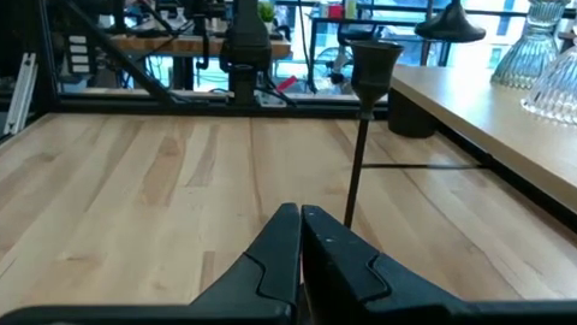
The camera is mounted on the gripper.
I need to know: is the point at [480, 235] nearer the camera than the point at [57, 237] is?
Answer:
no
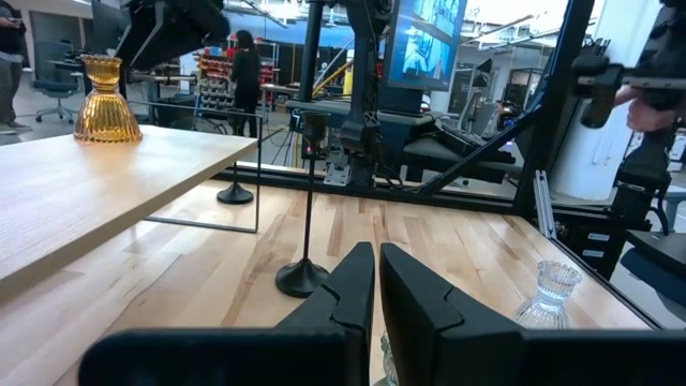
I need to know: is the point at [571, 365] nearer the camera than the point at [98, 122] is?
Answer:
yes
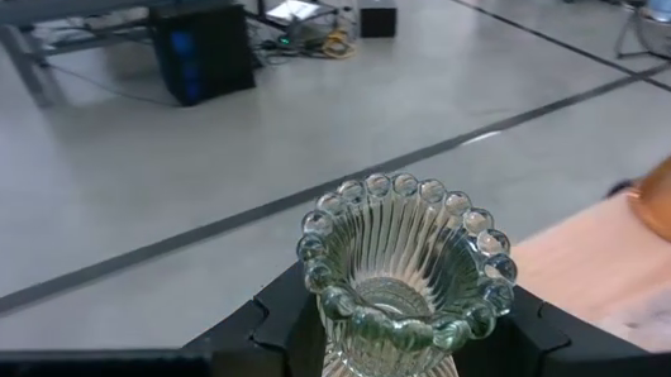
I need to know: is the point at [19, 156] nearer the camera than the point at [267, 213] is?
Answer:
no
